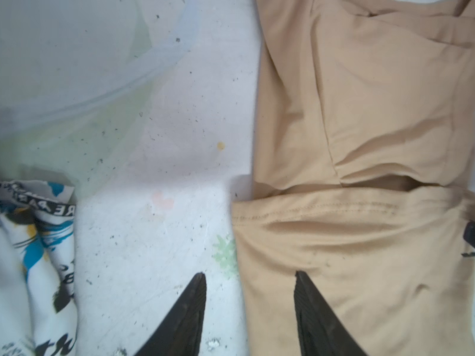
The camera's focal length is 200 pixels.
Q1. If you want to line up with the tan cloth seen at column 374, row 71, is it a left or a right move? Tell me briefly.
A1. Right, judging by the image.

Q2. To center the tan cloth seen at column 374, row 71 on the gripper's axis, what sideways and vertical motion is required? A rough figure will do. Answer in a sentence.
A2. It's 11 cm right and 8 cm up in the gripper's frame.

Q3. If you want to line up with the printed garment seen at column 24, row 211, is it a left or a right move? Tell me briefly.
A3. Left, judging by the image.

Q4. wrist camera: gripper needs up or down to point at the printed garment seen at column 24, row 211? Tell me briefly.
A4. Up, in its own frame.

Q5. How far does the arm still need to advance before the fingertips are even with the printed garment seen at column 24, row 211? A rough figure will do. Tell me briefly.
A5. About 3 cm, forward only.

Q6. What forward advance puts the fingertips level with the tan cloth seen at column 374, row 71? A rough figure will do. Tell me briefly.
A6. Close to 14 cm.

